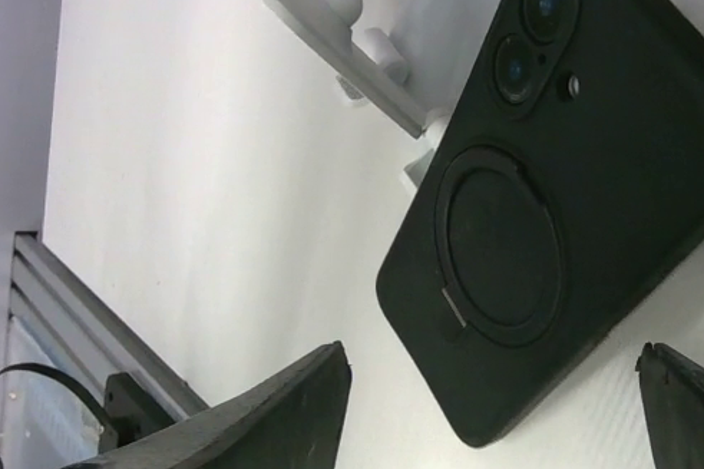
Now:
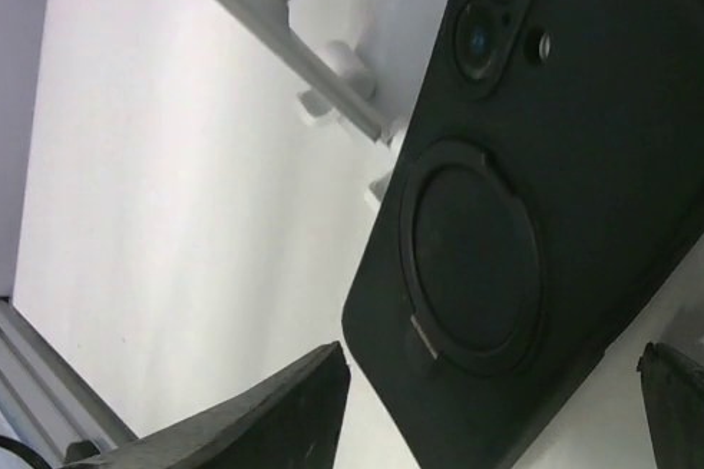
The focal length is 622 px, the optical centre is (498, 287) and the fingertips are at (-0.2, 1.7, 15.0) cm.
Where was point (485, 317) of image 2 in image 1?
[509, 297]
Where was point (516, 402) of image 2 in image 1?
[533, 369]
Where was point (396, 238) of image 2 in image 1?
[431, 221]
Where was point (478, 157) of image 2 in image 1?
[511, 167]
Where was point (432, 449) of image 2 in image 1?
[455, 400]
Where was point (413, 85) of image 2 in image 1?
[451, 88]
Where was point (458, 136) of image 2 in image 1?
[494, 147]
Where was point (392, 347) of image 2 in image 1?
[423, 312]
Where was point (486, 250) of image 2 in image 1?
[514, 243]
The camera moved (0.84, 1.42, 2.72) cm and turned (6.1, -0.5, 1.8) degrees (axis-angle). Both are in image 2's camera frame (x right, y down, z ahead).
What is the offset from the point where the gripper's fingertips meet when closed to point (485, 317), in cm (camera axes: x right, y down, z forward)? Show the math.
In image 1: (509, 297)
Lens distortion: small
With the camera's turn undone = (509, 297) rotated by (-6.1, 0.5, -1.8) degrees = (516, 363)
Shift in y = 363 − 317 = 46 px
Pixels from centre = 363 − 287 = 76 px
Depth = (focal length × move down − pixels from centre × move ahead) ÷ shift = (622 × 1.42 − 76 × 2.72) ÷ 46 = (883.24 − 206.72) ÷ 46 = 676.52 ÷ 46 = 14.7 cm
Right of the camera = (x − centre x) × depth ÷ focal length = (485 − 498) × 14.7 ÷ 622 = -0.3 cm
Down from the camera = (y − centre y) × depth ÷ focal length = (317 − 287) × 14.7 ÷ 622 = 0.7 cm
From the fingertips = (right, down, depth) − fingertips = (-0.3, 0.7, 14.7) − (-0.2, 1.7, 15.0) = (-0.1, -1.0, -0.3) cm
Between the fingers? maybe
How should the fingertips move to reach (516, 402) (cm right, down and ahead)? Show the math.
In image 1: (533, 369)
Lens distortion: small
With the camera's turn undone = (533, 369) rotated by (-6.1, 0.5, -1.8) degrees = (543, 436)
Shift in y = 436 − 402 = 34 px
Pixels from centre = 436 − 287 = 149 px
Depth = (focal length × move down − pixels from centre × move ahead) ÷ shift = (622 × 1.42 − 149 × 2.72) ÷ 34 = (883.24 − 405.28) ÷ 34 = 477.96 ÷ 34 = 14.1 cm
Right of the camera = (x − centre x) × depth ÷ focal length = (516 − 498) × 14.1 ÷ 622 = 0.4 cm
Down from the camera = (y − centre y) × depth ÷ focal length = (402 − 287) × 14.1 ÷ 622 = 2.6 cm
From the fingertips = (right, down, depth) − fingertips = (0.4, 2.6, 14.1) − (-0.2, 1.7, 15.0) = (0.6, 0.9, -0.9) cm
Between the fingers? yes
